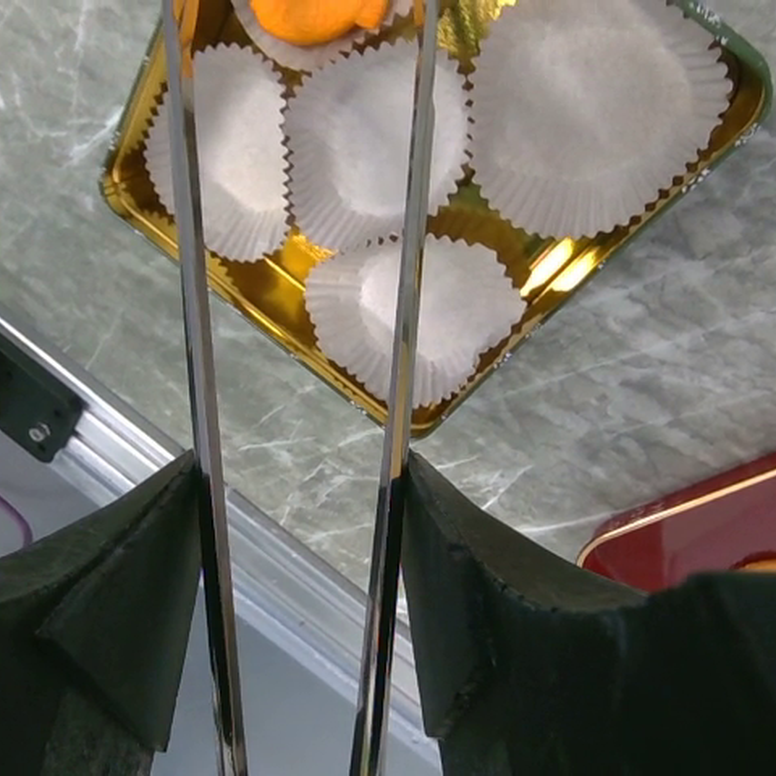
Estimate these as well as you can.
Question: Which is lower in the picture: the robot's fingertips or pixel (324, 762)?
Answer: Pixel (324, 762).

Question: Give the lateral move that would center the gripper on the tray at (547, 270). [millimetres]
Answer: Right: 88 mm.

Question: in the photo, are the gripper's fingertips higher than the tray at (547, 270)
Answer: No.

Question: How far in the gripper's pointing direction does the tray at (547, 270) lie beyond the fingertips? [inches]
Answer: Approximately 4.1 in.

